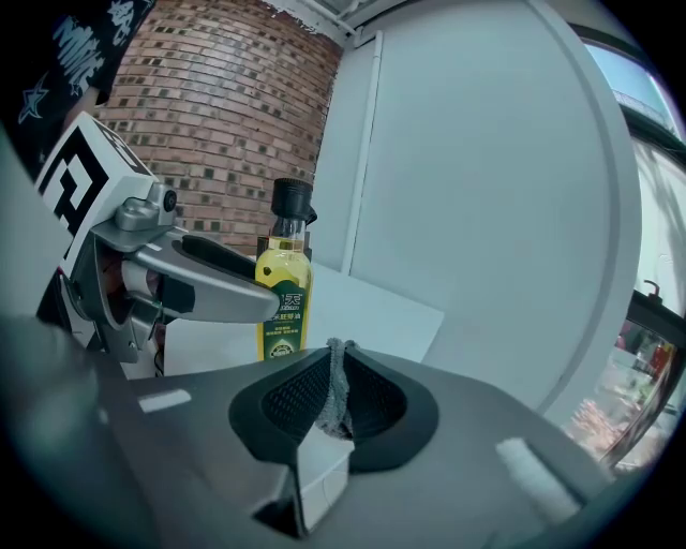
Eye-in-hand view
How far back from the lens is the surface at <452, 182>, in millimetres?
approx. 398 millimetres

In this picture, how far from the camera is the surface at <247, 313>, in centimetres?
approx. 9.4 centimetres

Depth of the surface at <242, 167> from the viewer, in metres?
approx. 0.618 metres

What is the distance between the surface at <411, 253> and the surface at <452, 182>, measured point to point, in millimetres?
approx. 264 millimetres

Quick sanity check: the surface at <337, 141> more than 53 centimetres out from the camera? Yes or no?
yes

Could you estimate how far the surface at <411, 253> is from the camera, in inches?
approx. 20.5 inches

